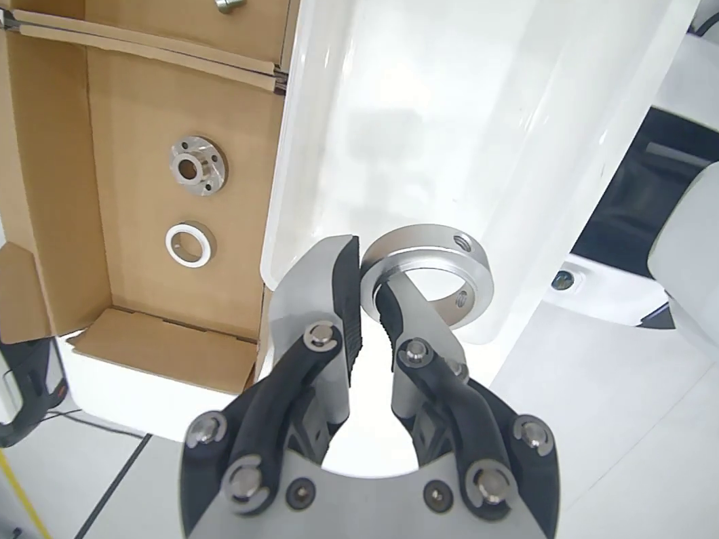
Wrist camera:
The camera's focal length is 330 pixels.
In terms of distance to the camera, between the flanged hub and the bolt the larger belongs to the flanged hub.
The flanged hub has a width of 2.3in.
